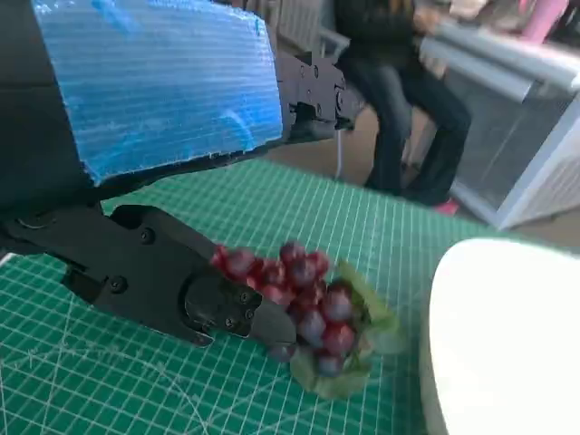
### I'd like to know which is nearer the camera: point 476,151 or the cutting mat at 110,381.
cutting mat at 110,381

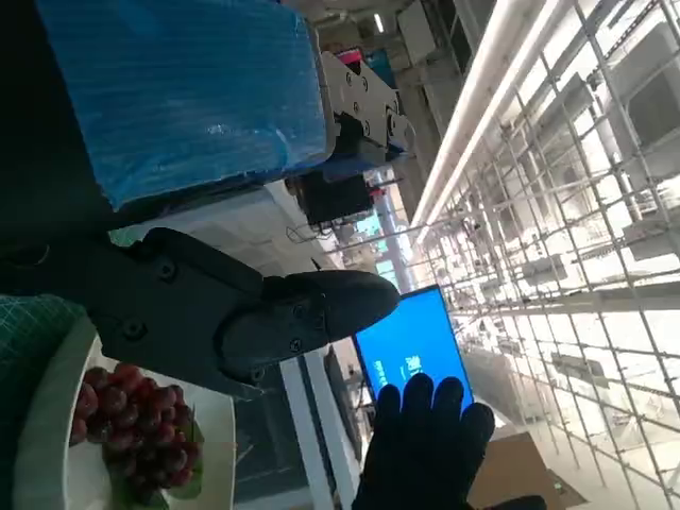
### I'd like to know which is nearer the camera: point 117,464 or point 534,408.
point 117,464

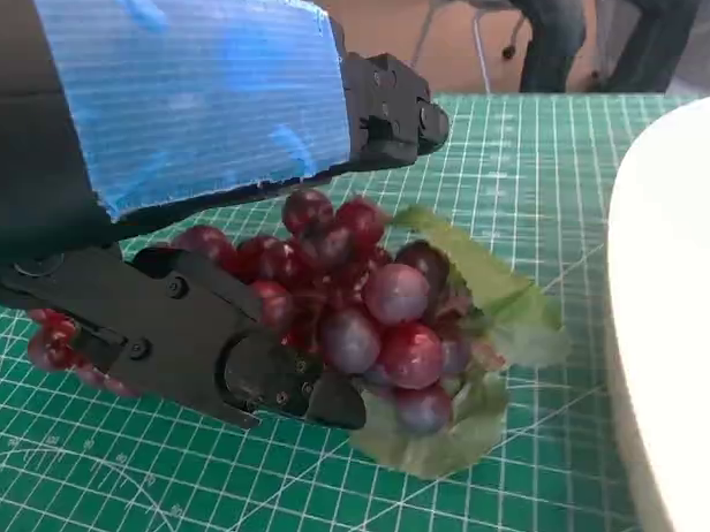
### I'd like to know which is nearer the camera: point 590,413 or point 528,124.
point 590,413

